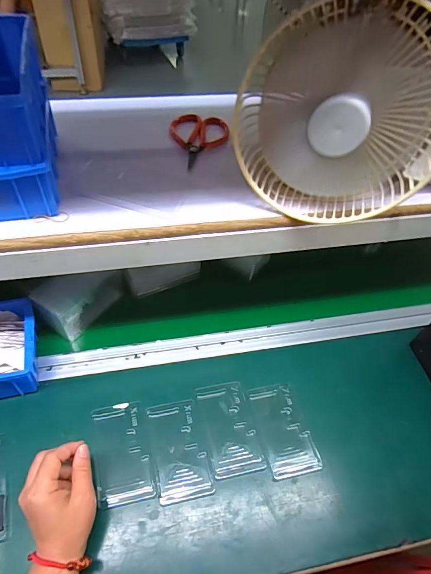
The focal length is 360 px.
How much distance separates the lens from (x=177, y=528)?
0.397m

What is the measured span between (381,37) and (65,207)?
33.6 cm

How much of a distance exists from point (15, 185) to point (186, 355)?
1.083 feet

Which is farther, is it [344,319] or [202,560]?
[344,319]

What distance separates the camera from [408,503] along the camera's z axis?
454 millimetres

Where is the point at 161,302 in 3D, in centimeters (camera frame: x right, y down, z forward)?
(-15.1, 4.8, 98.8)

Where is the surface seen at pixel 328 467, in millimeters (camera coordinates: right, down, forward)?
(150, 242, 462)

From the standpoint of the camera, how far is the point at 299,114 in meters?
0.390

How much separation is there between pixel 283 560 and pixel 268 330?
0.328 metres

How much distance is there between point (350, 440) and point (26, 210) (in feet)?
1.634

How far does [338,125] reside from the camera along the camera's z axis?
1.182 feet

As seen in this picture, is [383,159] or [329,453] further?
[329,453]

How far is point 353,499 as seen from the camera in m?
0.443

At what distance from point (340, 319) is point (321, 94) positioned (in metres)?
0.357

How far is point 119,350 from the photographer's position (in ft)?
1.822

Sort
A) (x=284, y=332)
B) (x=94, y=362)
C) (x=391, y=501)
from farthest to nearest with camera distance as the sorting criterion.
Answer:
(x=284, y=332) → (x=94, y=362) → (x=391, y=501)

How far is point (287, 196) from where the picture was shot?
45.0 centimetres

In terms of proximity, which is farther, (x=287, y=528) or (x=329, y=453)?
(x=329, y=453)

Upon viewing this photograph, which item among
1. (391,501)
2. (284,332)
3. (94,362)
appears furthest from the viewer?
(284,332)

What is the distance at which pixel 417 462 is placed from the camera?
489 millimetres

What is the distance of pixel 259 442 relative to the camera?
470mm

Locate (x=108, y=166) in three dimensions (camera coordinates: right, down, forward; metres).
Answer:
(-0.134, -0.147, 0.463)

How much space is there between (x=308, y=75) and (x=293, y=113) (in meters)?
0.034
